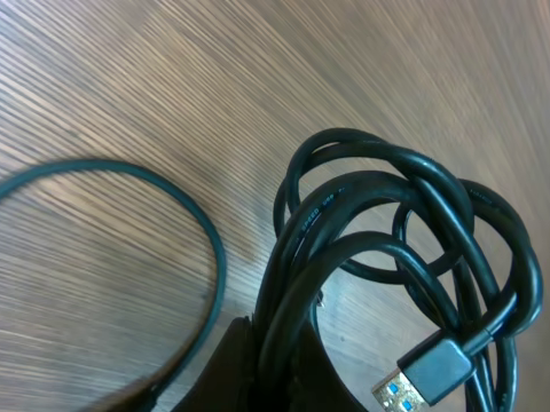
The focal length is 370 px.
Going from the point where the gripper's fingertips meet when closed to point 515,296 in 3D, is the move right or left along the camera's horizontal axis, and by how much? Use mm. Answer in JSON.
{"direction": "right", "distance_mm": 76}

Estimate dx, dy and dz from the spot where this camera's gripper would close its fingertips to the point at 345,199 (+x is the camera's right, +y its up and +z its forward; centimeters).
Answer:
(2.2, 3.6, 1.1)

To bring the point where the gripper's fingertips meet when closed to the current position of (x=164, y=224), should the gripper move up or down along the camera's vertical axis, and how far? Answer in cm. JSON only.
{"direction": "up", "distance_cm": 2.4}

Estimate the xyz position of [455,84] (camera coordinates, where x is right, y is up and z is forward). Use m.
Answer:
(0.148, 0.100, 0.304)

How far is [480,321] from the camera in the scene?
11.6cm

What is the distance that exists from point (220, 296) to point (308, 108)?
125 millimetres

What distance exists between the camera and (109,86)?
0.163m

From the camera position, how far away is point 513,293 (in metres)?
0.115

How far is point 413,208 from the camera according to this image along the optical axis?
122mm

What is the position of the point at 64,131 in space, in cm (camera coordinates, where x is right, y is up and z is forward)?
(-9.0, 3.2, 15.7)

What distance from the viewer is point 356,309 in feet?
0.959

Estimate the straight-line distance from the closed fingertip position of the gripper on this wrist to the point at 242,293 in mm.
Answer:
134

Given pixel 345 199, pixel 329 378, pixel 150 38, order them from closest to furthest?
pixel 329 378
pixel 345 199
pixel 150 38

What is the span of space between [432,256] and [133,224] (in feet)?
0.879

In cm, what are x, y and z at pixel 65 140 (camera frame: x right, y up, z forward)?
(-9.0, 2.8, 15.8)

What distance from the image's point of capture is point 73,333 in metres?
0.176

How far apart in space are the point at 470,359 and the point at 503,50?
32.3 cm

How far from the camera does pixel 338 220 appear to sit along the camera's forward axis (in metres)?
0.104

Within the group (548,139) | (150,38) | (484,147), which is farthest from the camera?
(548,139)

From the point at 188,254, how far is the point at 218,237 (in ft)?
0.062

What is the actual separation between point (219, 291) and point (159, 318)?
0.036 metres

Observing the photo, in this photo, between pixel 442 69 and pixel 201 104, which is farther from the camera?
pixel 442 69

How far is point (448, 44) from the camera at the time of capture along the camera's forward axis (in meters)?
0.288

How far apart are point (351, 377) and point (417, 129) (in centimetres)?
20.7

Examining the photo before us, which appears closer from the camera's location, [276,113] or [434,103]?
[276,113]

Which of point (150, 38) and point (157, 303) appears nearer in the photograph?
point (150, 38)

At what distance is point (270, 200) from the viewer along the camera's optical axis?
0.735 feet
